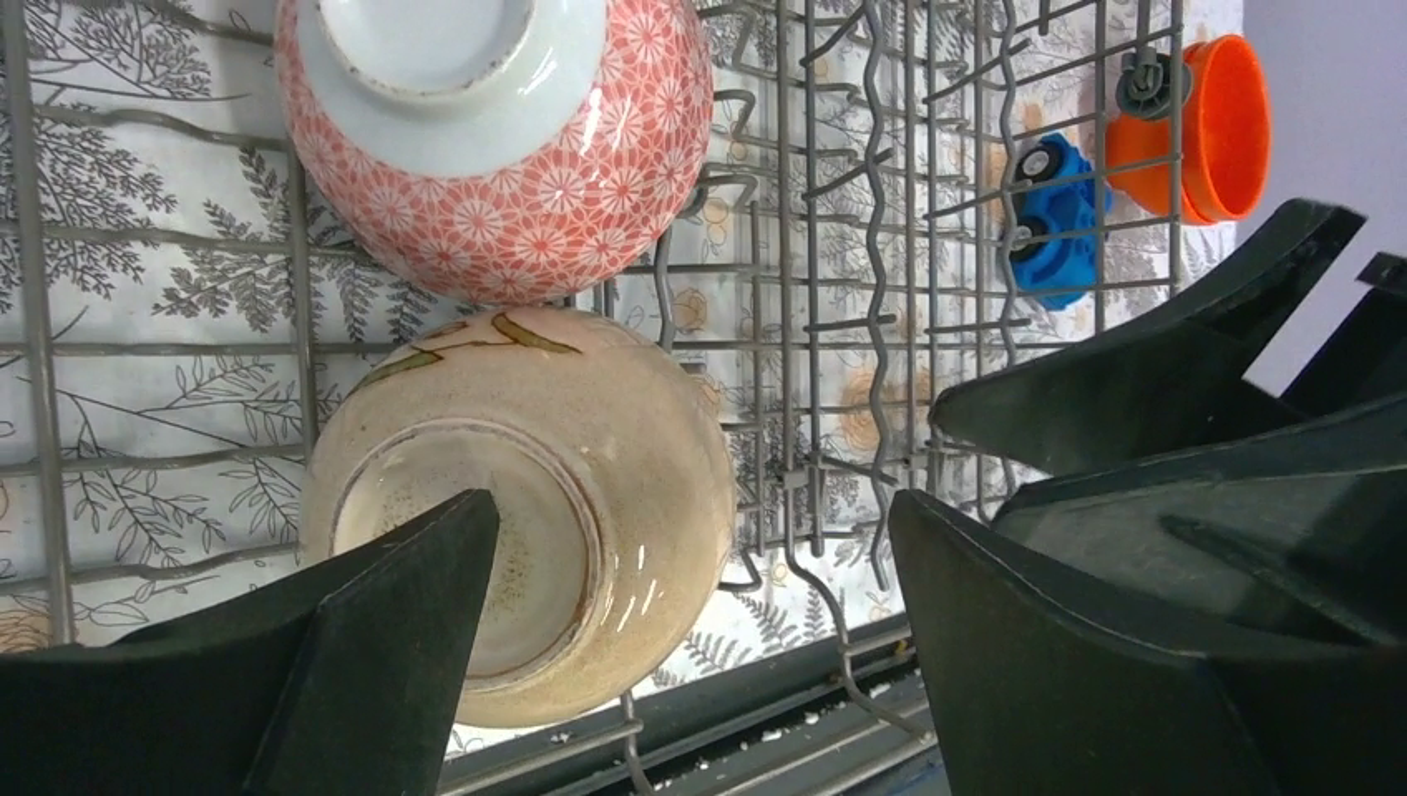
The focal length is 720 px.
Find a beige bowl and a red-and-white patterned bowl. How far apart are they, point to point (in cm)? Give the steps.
Beige bowl: pixel (535, 407), depth ≈ 15.3 cm
Red-and-white patterned bowl: pixel (500, 116), depth ≈ 15.4 cm
Offset across the image ≈ 6.3 cm
Depth offset = 15.4 - 15.3 = 0.1 cm
Total distance = √(offset across the image² + depth offset²) = √(6.3² + 0.1²) = 6.3 cm
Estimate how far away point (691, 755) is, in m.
0.302
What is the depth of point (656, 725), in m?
0.291
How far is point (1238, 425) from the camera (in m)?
0.207
